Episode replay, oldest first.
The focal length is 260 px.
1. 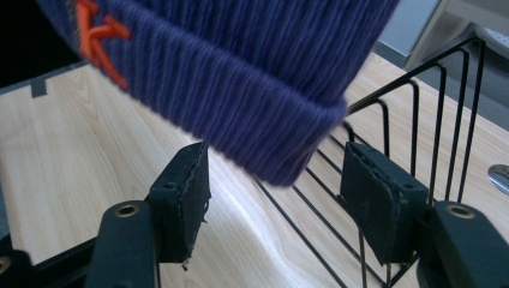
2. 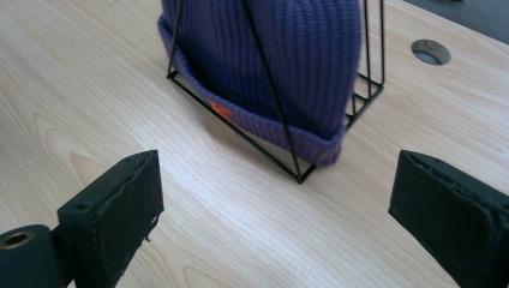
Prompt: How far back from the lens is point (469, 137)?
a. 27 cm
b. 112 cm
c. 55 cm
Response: a. 27 cm

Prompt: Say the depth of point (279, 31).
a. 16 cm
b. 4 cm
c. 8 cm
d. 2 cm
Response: a. 16 cm

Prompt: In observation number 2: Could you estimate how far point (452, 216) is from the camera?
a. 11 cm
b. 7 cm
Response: b. 7 cm

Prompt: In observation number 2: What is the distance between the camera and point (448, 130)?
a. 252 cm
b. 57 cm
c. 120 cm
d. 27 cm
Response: d. 27 cm

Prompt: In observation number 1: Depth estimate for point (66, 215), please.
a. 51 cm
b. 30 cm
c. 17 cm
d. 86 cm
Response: b. 30 cm

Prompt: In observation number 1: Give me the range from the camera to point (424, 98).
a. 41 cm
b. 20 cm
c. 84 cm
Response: a. 41 cm

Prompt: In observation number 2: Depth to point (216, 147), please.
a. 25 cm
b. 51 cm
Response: a. 25 cm

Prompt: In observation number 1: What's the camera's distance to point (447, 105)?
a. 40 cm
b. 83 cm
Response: a. 40 cm

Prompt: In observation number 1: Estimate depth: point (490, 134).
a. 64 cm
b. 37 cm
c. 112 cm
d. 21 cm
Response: b. 37 cm

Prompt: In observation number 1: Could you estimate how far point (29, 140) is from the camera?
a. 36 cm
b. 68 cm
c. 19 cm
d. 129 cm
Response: a. 36 cm

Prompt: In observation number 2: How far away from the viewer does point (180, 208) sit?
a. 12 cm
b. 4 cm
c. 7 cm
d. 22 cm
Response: d. 22 cm

